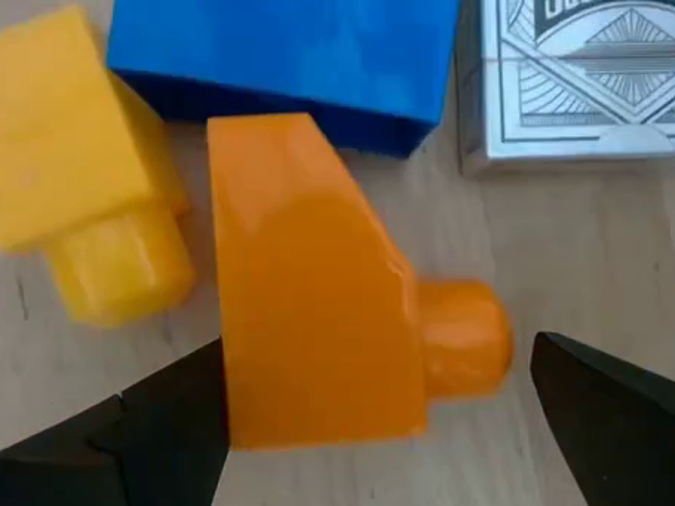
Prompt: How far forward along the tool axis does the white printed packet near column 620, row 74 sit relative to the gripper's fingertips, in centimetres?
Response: About 1.7 cm

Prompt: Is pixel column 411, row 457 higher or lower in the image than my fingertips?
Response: Lower

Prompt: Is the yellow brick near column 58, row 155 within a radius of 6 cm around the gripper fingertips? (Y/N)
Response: N

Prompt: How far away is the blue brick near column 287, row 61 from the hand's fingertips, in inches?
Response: About 2.5 in

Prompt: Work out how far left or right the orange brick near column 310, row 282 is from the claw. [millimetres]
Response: Left by 16 mm

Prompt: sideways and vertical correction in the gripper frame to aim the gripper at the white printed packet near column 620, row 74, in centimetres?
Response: Right by 5.1 cm, up by 5.9 cm

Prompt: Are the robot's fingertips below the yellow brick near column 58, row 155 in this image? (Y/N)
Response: Y

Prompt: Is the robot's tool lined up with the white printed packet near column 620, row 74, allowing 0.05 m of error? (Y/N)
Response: N

